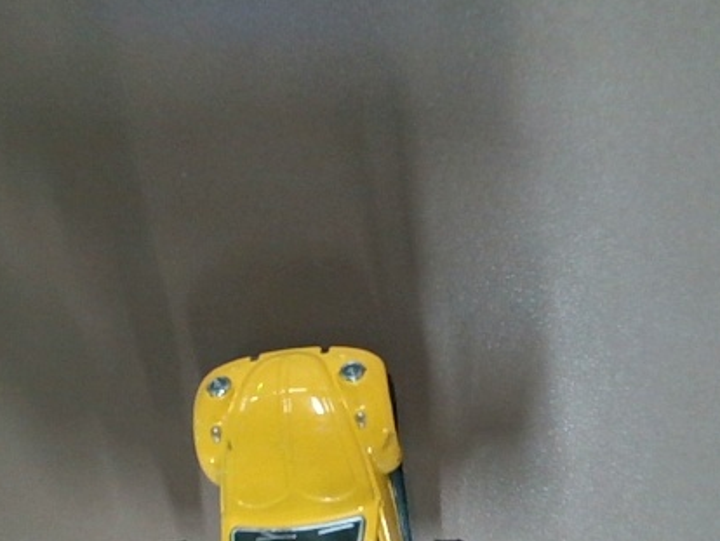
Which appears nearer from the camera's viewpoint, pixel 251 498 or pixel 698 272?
pixel 251 498

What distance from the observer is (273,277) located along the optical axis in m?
0.16

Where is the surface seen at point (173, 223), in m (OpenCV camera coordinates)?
(-0.045, -0.011, 0.162)

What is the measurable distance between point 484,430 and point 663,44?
3.78 inches

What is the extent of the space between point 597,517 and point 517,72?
109 mm

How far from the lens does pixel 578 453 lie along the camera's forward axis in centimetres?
16.2

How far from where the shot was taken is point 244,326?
0.534 ft

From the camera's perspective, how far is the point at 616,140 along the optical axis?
0.502 feet

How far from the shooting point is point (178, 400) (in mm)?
166

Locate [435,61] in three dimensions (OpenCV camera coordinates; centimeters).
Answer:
(1.7, -4.6, 15.4)

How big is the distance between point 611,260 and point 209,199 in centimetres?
9.5

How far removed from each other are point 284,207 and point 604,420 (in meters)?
0.09

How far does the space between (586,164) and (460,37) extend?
0.04 m

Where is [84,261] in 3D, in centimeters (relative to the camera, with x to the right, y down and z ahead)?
(-6.7, -0.2, 16.4)

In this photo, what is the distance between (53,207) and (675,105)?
0.15 metres

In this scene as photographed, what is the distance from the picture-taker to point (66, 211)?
0.16m

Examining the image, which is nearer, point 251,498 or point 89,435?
point 251,498

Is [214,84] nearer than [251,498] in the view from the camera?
No

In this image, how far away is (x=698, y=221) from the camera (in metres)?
0.15

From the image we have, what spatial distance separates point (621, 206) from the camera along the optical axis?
15.4 centimetres

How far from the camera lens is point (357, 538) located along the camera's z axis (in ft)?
0.41
